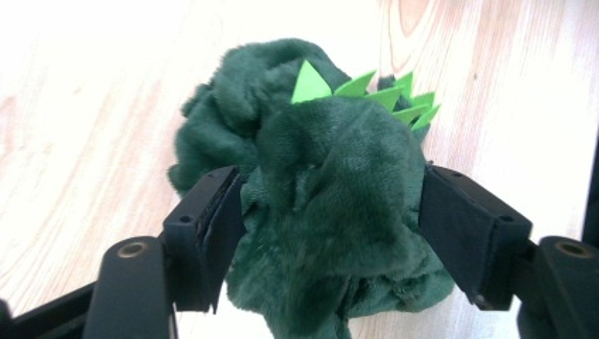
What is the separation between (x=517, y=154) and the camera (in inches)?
7.75

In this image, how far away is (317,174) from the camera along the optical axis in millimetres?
125

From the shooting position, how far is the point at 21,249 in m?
0.213

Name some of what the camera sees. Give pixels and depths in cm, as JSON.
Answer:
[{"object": "toy", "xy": [283, 92], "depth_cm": 14.2}]

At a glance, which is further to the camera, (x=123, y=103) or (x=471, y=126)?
(x=123, y=103)

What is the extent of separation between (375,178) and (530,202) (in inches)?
6.29

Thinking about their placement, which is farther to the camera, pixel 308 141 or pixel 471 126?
pixel 471 126

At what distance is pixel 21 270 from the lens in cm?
21.1

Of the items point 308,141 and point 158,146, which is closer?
point 308,141

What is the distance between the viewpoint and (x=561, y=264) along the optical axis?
57 millimetres

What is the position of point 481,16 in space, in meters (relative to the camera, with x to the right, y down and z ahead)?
(0.128, -0.107, 0.213)

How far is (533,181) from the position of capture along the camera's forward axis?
0.636ft

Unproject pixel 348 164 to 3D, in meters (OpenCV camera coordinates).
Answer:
(0.019, -0.002, 0.115)

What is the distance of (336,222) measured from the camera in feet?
0.328

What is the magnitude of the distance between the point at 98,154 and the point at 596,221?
339mm

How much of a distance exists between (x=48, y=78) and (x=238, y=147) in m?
0.188

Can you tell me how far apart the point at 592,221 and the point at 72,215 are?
0.348 metres

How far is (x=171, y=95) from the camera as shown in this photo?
0.728ft
